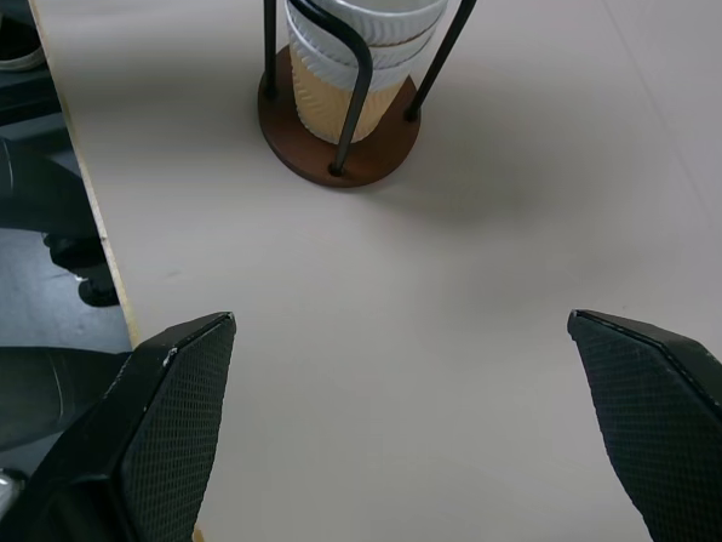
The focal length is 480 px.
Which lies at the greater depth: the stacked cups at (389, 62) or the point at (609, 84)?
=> point at (609, 84)
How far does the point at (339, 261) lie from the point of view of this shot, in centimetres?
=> 30.3
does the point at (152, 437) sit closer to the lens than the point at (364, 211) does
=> Yep.
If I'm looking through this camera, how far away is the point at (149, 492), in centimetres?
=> 6.1
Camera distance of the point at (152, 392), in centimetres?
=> 6.5
